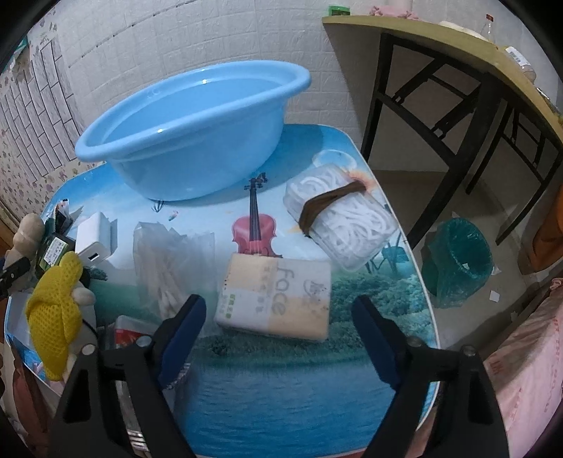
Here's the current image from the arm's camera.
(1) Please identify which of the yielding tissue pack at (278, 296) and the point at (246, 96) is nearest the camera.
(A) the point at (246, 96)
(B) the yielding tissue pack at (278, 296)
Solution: B
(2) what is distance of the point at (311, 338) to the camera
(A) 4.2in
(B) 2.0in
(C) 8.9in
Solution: A
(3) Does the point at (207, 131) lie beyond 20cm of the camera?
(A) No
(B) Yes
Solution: A
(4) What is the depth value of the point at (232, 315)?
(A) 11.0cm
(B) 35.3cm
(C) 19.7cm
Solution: A
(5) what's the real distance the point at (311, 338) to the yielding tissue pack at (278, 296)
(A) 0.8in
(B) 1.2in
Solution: B
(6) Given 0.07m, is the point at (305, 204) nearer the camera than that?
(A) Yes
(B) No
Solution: B
